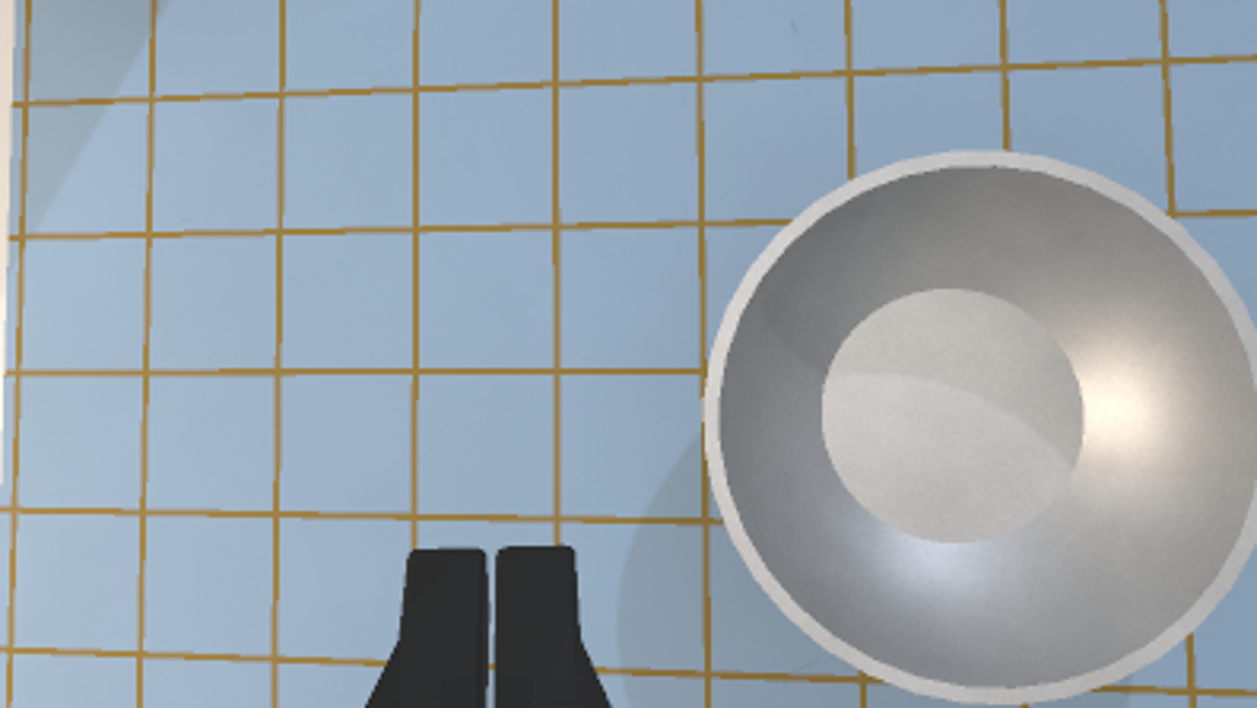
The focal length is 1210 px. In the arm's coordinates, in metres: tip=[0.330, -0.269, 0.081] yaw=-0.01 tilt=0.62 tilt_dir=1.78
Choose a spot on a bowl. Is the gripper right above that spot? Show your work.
Bowl: at (991, 427)
Where the gripper would land, going straight down: (618, 460)
Gap right in the image ≈ 0.080 m
Gap up in the image ≈ 0.006 m
Image right, in the arm's axes = (cos(yaw), sin(yaw)) = (cos(-0.01), sin(-0.01)) = (1.000, -0.010)
Image up, in the arm's axes = (-sin(yaw), cos(yaw)) = (0.010, 1.000)
Move = gap right × image right + gap up × image up = 0.080 × (1.000, -0.010) + 0.006 × (0.010, 1.000) = (0.080, 0.005) m
Goal = tip + move = (0.330, -0.269) + (0.080, 0.005) = (0.410, -0.264) m
Length of the move = √(0.080² + 0.005²) = 0.080 m
Lined up (within 0.02 m)? 0.080 ≥ 0.02, so no
